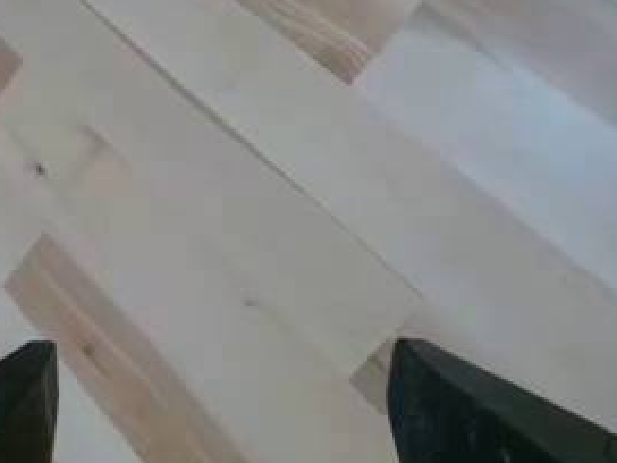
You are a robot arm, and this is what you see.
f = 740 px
**what depth is the spot at x=237, y=389 at
In mm, please. Return JSON.**
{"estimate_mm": 310}

**distance from camera to the spot at x=275, y=330? In mm, please. Return JSON.**
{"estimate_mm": 309}

**dist the spot at x=563, y=132 to the spot at x=434, y=287? In mm, please. Return JSON.**
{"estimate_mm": 72}

**Please give distance of the spot at x=237, y=389 from the spot at x=209, y=105. In mm, please. Return JSON.**
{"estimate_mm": 126}

**Estimate the camera's range to the spot at x=173, y=264. In mm, please. Return JSON.**
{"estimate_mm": 327}

**From where this photo was taken, how far away is the spot at x=563, y=132? In mm, please. Return JSON.**
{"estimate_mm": 290}

**Quick one: depth of the spot at x=275, y=421? In mm, please. Return JSON.**
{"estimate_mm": 303}

**So how far away from us is the spot at x=209, y=105 in this picture? In mm, please. Return JSON.**
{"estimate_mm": 334}

